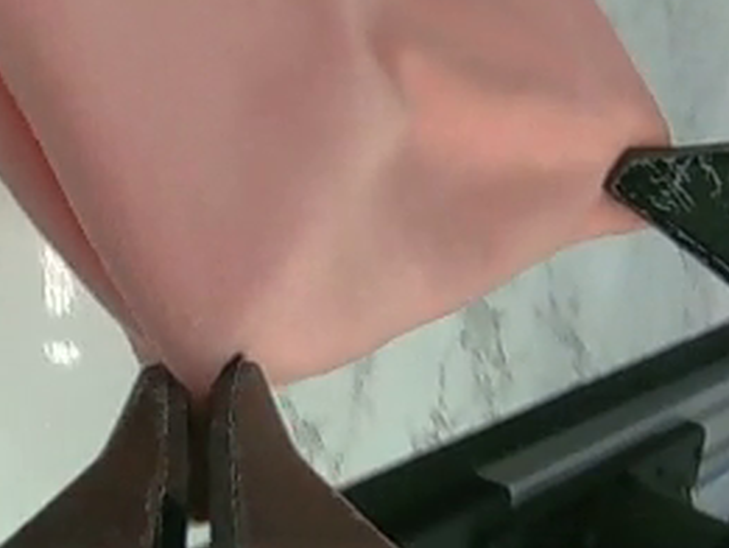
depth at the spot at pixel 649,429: 0.59 m
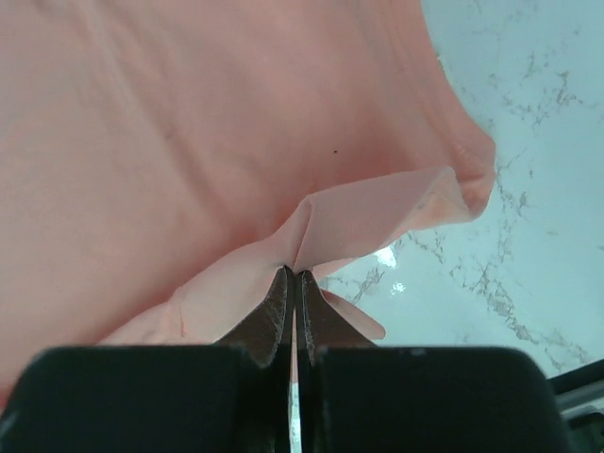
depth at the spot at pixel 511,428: 0.03 m
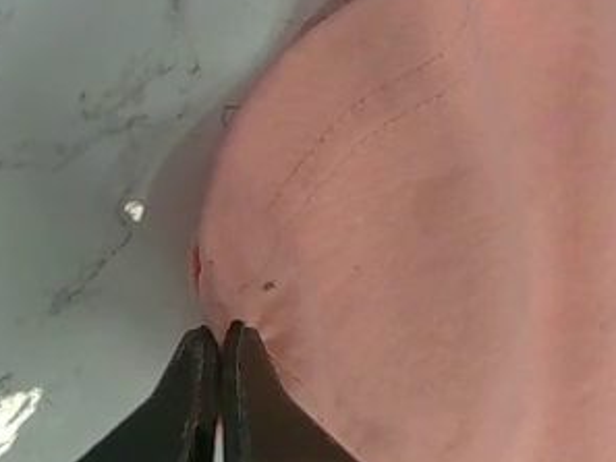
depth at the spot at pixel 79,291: 0.15 m
